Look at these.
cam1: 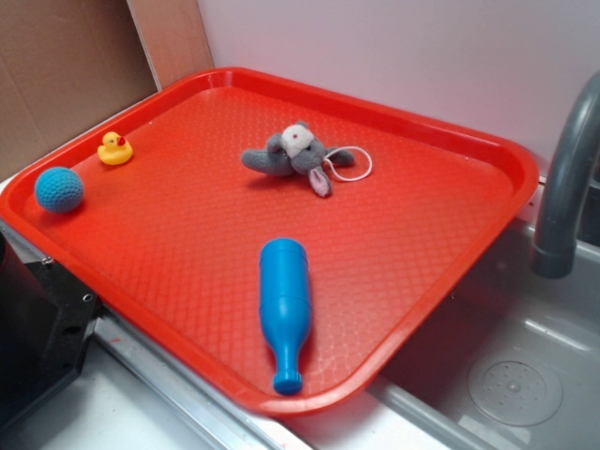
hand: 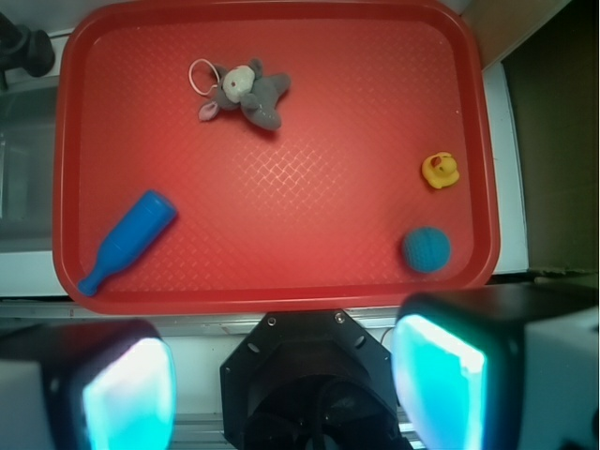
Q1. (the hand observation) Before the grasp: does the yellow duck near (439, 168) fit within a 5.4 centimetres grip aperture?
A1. yes

